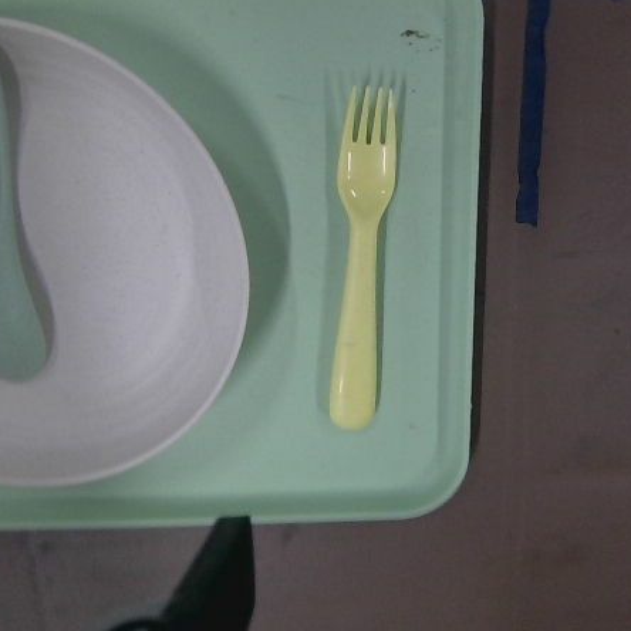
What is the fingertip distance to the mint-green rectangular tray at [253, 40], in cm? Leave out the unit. 21.2
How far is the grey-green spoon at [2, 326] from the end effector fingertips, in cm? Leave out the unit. 24.3
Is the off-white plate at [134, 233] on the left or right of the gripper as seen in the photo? left
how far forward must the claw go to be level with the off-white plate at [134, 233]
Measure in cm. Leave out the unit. 14.0
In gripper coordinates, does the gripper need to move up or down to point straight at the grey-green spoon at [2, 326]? up
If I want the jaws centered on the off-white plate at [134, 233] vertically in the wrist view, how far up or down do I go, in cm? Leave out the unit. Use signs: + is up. 6.7
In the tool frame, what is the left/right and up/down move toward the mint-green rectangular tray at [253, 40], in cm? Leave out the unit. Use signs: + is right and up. (-7.4, 14.8)
